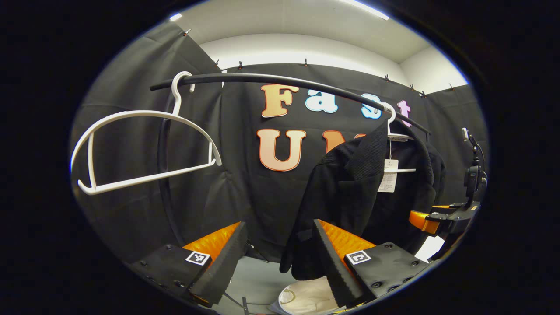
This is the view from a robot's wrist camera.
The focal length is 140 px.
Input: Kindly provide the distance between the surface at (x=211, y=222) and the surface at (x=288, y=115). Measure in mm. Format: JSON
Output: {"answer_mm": 1097}
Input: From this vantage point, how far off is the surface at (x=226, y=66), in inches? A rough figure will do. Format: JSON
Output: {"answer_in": 41}
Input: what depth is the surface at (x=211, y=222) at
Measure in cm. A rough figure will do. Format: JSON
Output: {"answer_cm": 86}
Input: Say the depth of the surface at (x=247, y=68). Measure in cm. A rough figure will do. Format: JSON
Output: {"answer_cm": 105}
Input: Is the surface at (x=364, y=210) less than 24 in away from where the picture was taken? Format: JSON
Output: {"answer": true}
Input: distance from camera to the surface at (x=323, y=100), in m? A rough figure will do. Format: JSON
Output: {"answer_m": 0.97}
